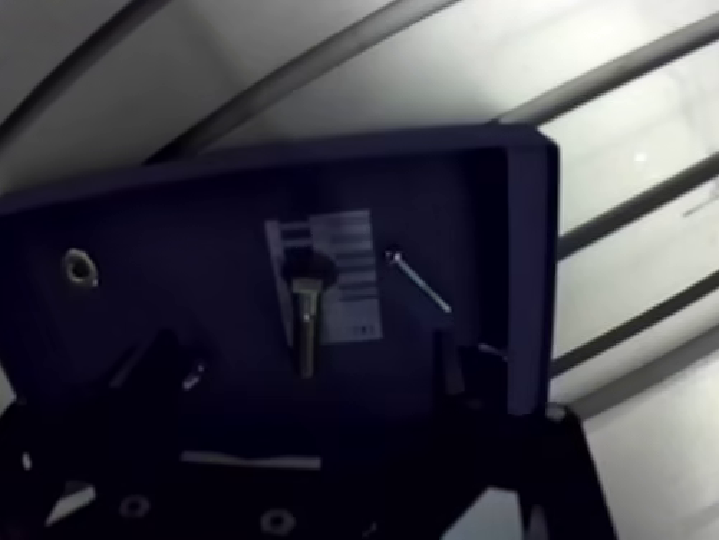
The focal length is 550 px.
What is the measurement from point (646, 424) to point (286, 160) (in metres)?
0.190

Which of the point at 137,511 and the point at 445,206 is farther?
the point at 445,206

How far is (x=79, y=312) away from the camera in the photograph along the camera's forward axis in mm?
203

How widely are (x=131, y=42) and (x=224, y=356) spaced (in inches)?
4.81

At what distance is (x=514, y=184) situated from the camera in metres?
0.155

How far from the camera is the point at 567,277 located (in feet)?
0.646

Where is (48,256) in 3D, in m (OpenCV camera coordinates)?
(-0.124, -0.006, 0.194)

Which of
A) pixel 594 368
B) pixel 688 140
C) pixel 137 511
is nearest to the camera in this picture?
pixel 137 511

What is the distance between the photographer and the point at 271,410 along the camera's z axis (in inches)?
8.62

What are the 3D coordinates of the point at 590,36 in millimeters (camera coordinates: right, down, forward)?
(75, -78, 159)

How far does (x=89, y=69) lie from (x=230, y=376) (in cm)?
12.9

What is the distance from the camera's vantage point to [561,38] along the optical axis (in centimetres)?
16.0

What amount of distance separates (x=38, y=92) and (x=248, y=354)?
0.132 m

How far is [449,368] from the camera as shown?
0.468ft

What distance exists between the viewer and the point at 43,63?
0.166 m

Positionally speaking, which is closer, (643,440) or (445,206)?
(445,206)

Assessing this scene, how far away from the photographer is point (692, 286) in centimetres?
20.1

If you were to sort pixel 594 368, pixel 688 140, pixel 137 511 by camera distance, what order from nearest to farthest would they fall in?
pixel 137 511
pixel 688 140
pixel 594 368

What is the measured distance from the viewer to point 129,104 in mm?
173

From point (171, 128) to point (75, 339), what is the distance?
0.328 feet

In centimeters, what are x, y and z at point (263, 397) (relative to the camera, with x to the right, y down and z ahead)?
(-3.9, 5.1, 21.6)

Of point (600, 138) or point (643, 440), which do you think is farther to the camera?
point (643, 440)
